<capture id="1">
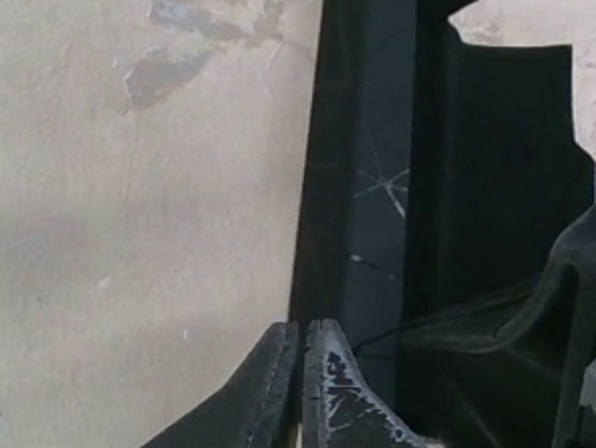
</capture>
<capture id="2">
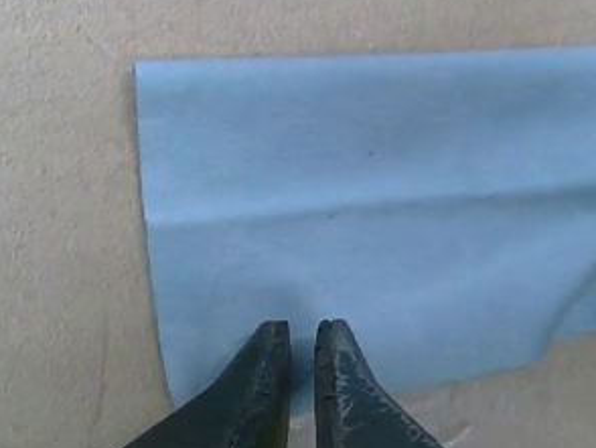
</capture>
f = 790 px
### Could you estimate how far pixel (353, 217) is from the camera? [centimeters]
roughly 15.8 cm

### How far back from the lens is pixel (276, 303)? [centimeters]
roughly 15.5 cm

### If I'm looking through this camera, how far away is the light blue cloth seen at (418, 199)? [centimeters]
roughly 16.2 cm

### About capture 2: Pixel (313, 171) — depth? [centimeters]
roughly 15.5 cm

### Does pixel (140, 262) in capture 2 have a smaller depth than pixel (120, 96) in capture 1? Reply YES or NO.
YES

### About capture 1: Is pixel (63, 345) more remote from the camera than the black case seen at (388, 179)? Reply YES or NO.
NO

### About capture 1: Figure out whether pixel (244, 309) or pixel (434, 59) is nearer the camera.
pixel (244, 309)

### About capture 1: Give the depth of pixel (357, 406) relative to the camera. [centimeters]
roughly 9.9 cm

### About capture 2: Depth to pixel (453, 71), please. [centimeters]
roughly 16.3 cm

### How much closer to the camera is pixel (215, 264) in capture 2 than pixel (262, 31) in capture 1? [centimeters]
11.2 cm

